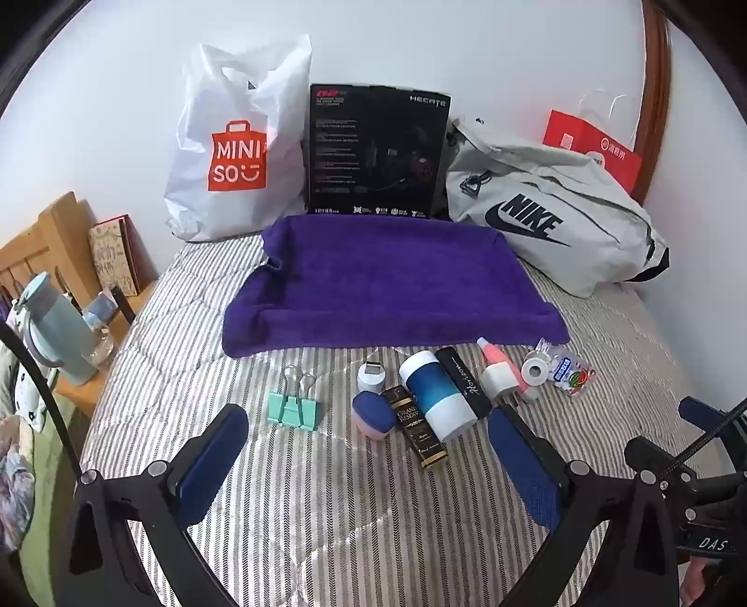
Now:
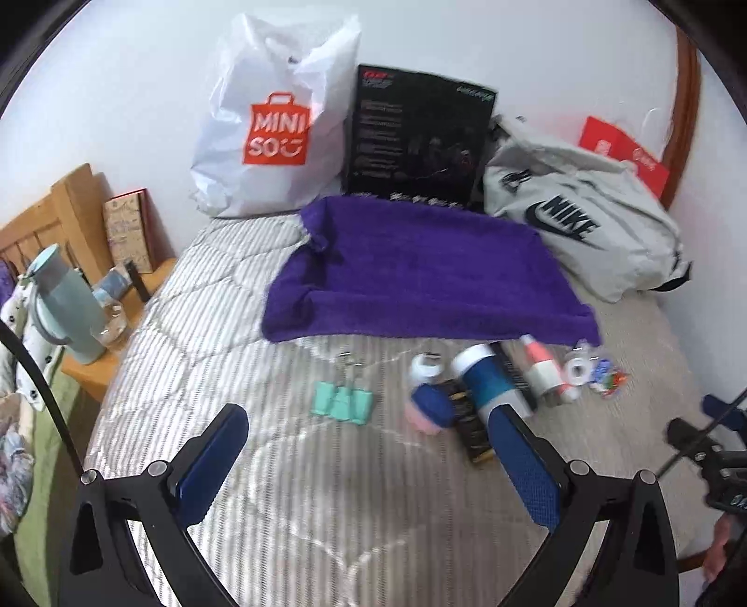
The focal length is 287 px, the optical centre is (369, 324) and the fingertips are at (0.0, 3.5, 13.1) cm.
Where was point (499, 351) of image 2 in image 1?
[452, 356]
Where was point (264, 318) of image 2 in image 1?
[224, 337]
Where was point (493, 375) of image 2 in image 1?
[438, 380]
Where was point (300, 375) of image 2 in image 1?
[258, 387]
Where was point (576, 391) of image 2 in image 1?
[535, 391]
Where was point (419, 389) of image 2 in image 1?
[358, 396]
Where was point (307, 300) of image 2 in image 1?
[261, 318]
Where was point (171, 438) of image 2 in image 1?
[149, 447]
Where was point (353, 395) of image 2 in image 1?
[301, 404]
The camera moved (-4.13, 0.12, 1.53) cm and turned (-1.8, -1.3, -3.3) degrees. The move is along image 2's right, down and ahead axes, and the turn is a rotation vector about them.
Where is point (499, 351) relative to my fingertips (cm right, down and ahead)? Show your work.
Match in image 1: (452, 356)
Lens distortion: too large to triangulate
Estimated depth ≈ 25.4 cm
Right of the camera ≈ 12.5 cm
Down from the camera ≈ 2.6 cm
Offset = (right, down, depth) - fingertips = (12.5, 2.6, 25.4) - (0.0, 3.5, 13.1) = (12.5, -0.9, 12.3) cm
Would closing now pinch that exact spot? no
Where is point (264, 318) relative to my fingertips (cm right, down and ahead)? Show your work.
Match in image 1: (224, 337)
Lens distortion: too large to triangulate
Estimated depth ≈ 23.3 cm
Right of the camera ≈ -8.9 cm
Down from the camera ≈ -0.5 cm
Offset = (right, down, depth) - fingertips = (-8.9, -0.5, 23.3) - (0.0, 3.5, 13.1) = (-8.9, -4.0, 10.2) cm
Would closing now pinch that exact spot? no
